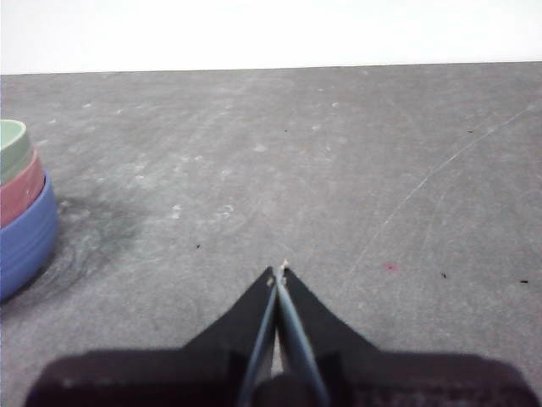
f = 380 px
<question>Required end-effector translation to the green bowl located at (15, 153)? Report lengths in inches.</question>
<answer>I'd say 6.8 in to the left, 0.4 in up and 5.2 in forward.</answer>
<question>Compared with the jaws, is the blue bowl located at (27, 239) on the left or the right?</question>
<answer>left</answer>
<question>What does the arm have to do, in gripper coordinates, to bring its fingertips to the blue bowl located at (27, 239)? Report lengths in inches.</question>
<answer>The TCP reaches the blue bowl located at (27, 239) after a tool-frame translation of 6.8 in to the left, 1.9 in down and 4.9 in forward.</answer>
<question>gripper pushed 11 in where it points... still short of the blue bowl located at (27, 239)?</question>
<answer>no</answer>
